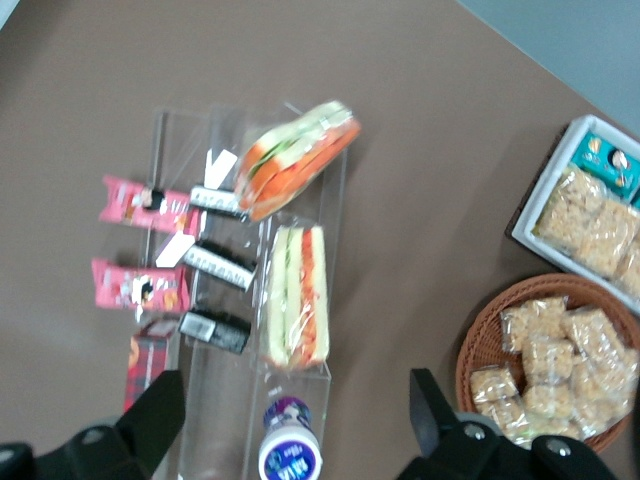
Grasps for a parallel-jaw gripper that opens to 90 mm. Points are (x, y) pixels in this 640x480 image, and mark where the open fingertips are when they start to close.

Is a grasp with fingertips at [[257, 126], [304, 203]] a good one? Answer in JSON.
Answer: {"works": true}

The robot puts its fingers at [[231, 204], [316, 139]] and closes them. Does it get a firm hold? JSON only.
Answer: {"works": false, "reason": "slips"}

